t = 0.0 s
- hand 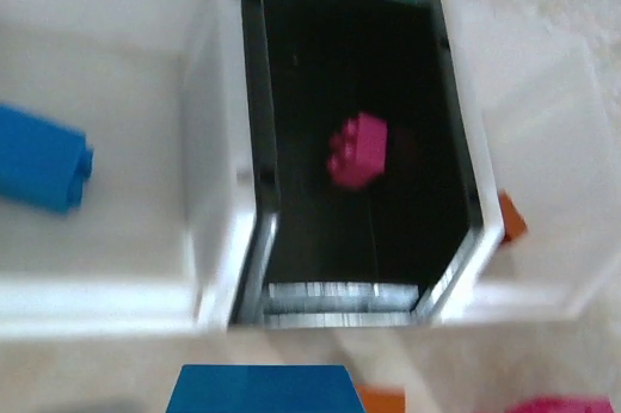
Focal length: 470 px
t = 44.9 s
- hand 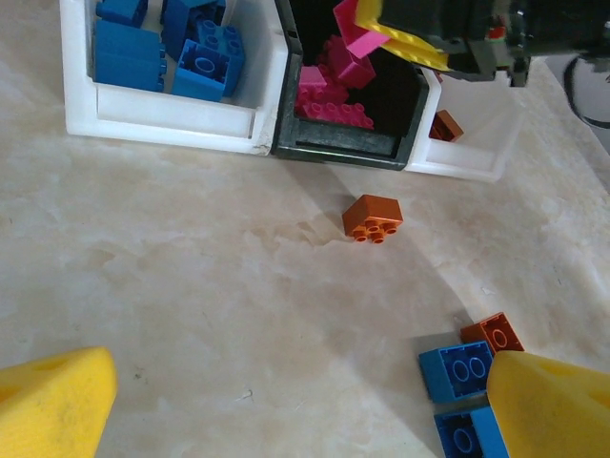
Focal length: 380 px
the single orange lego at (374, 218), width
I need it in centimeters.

4.5 cm

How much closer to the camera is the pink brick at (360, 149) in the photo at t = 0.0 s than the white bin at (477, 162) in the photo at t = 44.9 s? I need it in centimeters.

7.1 cm

